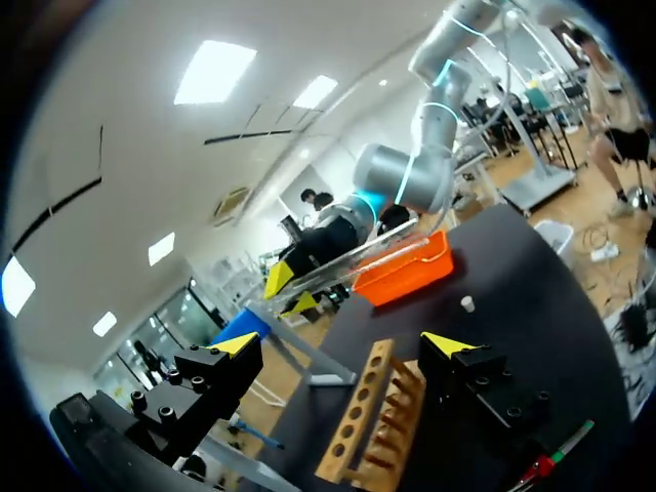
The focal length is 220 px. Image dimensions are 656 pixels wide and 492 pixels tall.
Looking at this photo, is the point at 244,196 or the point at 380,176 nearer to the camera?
the point at 380,176

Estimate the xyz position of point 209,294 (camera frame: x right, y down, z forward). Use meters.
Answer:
(-2.959, 0.869, 4.303)

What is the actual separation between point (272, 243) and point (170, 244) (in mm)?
3094

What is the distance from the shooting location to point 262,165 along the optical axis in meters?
3.723

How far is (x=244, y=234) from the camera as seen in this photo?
17.839 ft

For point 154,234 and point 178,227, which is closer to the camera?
point 154,234

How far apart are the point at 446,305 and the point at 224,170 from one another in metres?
3.382

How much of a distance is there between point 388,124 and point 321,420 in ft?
17.421

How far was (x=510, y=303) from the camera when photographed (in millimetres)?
283

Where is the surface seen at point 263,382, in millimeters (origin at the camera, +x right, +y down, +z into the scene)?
(-1013, 1703, 2461)

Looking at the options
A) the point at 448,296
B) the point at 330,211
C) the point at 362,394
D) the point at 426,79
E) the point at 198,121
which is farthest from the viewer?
the point at 426,79

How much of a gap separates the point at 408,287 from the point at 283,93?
274.6cm

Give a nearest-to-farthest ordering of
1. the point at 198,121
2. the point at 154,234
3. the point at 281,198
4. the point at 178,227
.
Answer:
the point at 198,121 < the point at 154,234 < the point at 178,227 < the point at 281,198

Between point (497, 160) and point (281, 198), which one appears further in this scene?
point (281, 198)

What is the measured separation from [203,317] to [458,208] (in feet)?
19.964

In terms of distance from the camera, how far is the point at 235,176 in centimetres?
323.8

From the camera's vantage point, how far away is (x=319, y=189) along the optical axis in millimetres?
5797

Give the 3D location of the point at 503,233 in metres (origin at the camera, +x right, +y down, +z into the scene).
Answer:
(0.422, -0.060, 0.440)

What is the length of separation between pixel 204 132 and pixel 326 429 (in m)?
2.581

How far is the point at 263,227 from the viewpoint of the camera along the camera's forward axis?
19.710ft

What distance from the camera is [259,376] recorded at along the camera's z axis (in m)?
2.719

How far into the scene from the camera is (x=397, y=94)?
383.2 centimetres

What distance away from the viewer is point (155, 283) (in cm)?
359.3
